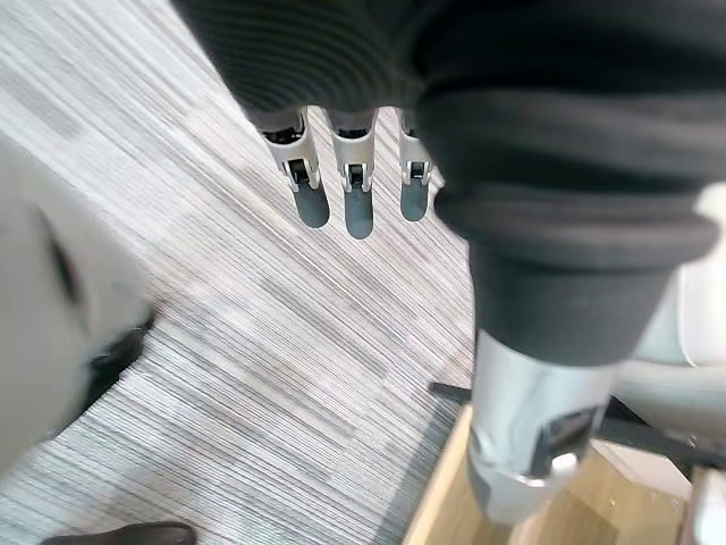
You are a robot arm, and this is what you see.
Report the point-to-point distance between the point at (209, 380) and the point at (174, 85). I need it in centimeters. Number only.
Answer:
45.4
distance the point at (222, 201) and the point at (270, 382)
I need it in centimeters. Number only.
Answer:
30.0
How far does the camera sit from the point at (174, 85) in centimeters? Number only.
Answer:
53.0
